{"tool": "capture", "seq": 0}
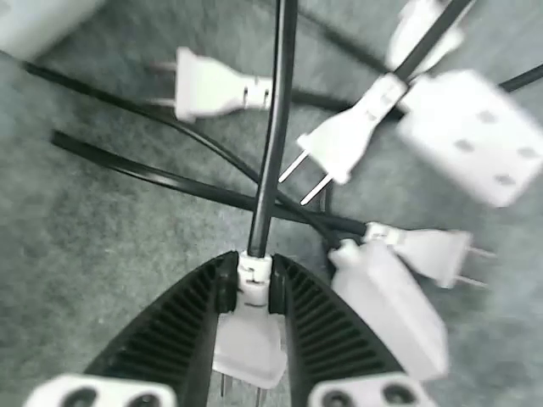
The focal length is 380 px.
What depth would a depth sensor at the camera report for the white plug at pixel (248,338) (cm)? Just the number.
13

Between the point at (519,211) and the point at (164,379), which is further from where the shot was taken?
point at (519,211)

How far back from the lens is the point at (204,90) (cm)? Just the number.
13

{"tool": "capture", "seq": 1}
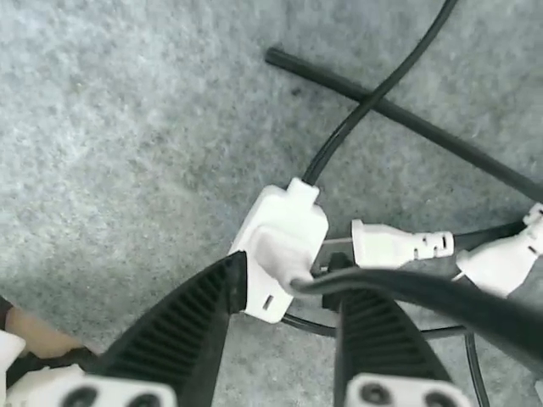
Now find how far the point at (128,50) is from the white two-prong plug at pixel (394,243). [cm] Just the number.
12

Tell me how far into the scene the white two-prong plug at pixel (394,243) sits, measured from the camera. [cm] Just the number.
15

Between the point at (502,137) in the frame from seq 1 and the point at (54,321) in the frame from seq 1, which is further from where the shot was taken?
point at (54,321) in the frame from seq 1

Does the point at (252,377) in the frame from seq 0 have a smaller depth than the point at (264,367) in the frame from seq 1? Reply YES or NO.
YES

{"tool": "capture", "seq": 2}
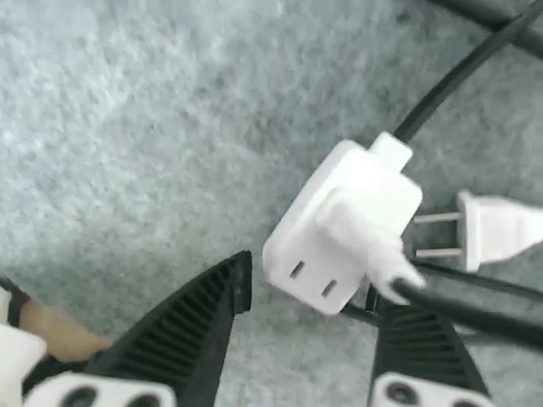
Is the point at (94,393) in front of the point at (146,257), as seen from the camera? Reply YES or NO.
YES

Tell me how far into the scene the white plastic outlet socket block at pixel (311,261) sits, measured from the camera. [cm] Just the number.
12

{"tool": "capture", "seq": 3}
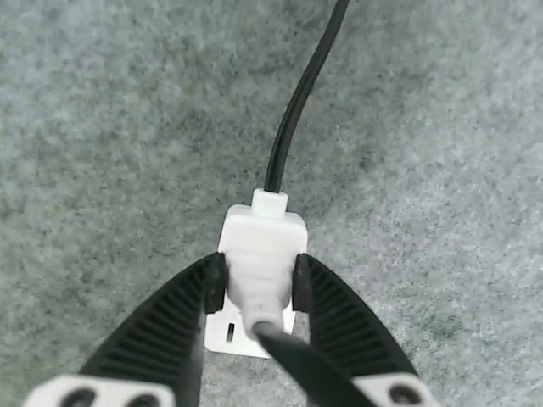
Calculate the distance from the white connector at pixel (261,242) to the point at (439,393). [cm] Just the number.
11

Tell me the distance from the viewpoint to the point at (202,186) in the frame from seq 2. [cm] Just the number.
13

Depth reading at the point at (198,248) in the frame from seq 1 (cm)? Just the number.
17

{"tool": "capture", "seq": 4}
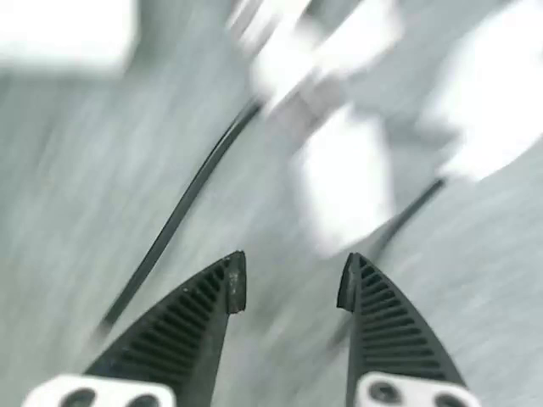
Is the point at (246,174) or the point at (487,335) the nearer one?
point at (246,174)

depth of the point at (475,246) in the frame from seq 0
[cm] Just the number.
17

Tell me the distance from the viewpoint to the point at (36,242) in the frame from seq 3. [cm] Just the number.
13

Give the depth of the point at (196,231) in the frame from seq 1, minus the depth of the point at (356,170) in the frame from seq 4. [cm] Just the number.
-3

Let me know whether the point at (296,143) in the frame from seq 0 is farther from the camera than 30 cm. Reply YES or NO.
NO

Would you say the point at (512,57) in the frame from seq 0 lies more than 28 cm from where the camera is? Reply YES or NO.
NO

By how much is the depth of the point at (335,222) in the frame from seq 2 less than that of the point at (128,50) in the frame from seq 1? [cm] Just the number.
3

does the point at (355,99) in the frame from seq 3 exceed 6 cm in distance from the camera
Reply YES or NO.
YES

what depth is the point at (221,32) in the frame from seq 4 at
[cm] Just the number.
15

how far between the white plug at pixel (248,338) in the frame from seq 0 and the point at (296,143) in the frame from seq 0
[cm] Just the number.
8

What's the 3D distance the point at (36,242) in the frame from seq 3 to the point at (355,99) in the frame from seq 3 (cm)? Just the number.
12

